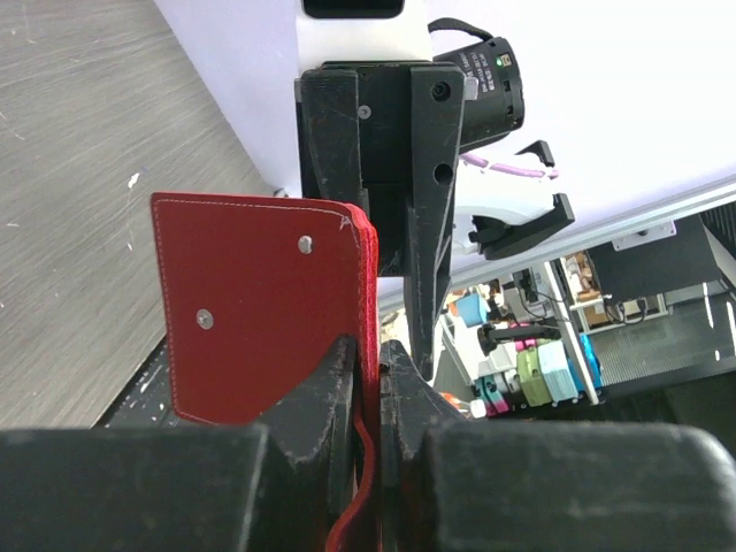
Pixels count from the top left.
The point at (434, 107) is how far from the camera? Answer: Approx. 19.8 cm.
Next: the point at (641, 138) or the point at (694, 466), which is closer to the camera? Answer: The point at (694, 466).
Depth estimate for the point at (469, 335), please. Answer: Approx. 163.2 cm.
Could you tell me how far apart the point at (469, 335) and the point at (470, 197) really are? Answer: Approx. 125.7 cm.
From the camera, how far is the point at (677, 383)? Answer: Approx. 483.5 cm.
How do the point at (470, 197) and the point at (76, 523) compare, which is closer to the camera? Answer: The point at (76, 523).
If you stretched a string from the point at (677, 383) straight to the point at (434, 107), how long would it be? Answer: Approx. 565.7 cm.
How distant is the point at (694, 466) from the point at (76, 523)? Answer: Approx. 3.9 cm.
